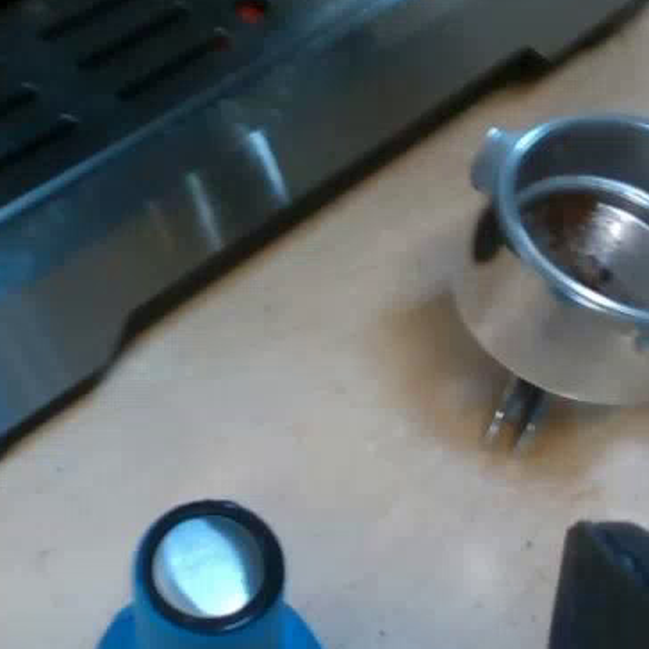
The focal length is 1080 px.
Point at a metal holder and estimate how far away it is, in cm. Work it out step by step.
Position in the image: (648, 245)
Edge pixels: (600, 116), (600, 403)
Size in the image = 403 - 116 = 287 px
Actual size ≈ 6.5 cm
Distance = focal length × actual size / size in the image = 1080 × 6.5 / 287 = 24.5 cm
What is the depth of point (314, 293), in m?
0.298
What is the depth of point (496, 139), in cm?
23.3
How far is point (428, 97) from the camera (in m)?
0.302
